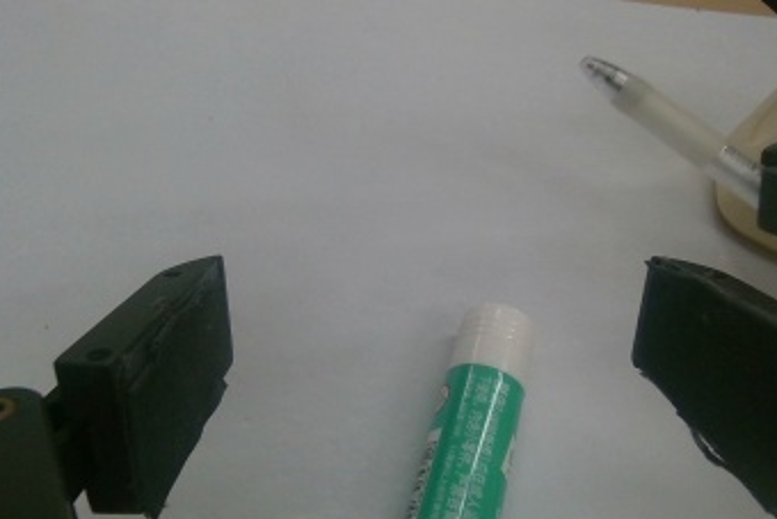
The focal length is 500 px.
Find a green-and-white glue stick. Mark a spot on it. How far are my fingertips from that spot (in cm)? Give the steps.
Where the fingertips would meet: at (426, 302), depth ≈ 11.2 cm
Green-and-white glue stick: at (465, 472), depth ≈ 13.1 cm
Forward = object depth - fingertip depth = 13.1 - 11.2 = 1.9 cm
Right of the fingertips ≈ 1.2 cm
Down from the fingertips ≈ 4.6 cm
Distance = sqrt(forward^2 + right^2 + down^2) = sqrt(1.9^2 + 1.2^2 + 4.6^2) = 5.1 cm
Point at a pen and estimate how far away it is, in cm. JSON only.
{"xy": [675, 126], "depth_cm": 16.7}
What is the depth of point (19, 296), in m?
0.152
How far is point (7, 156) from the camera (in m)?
0.178
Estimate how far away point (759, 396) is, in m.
0.069
